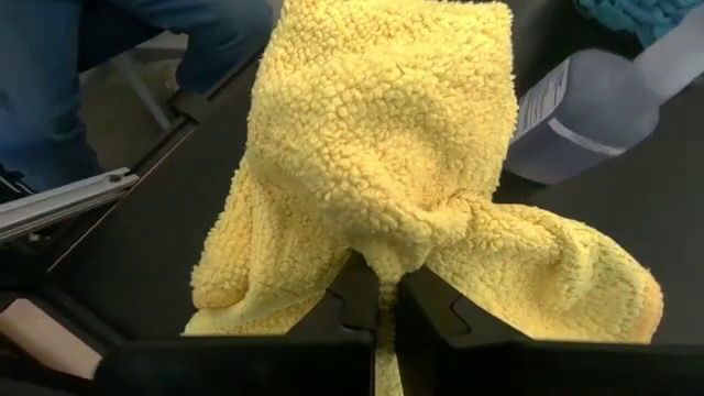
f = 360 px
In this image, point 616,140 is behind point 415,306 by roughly 9 inches.
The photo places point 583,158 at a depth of 13 inches.
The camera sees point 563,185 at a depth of 17 inches.
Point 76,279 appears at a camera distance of 12 inches.
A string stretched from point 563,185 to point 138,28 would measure 35 inches.
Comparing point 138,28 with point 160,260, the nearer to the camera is point 160,260.
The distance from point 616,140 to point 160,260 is 17 inches.
